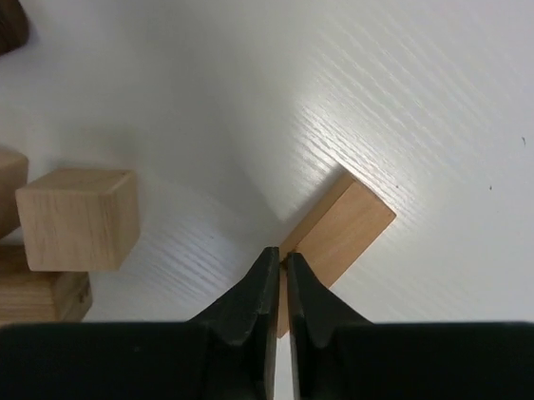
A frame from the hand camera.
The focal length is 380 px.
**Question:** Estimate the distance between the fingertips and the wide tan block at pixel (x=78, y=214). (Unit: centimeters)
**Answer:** Something like 7.4 centimeters.

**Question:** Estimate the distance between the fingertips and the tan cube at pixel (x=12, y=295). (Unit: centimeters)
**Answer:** Something like 9.6 centimeters.

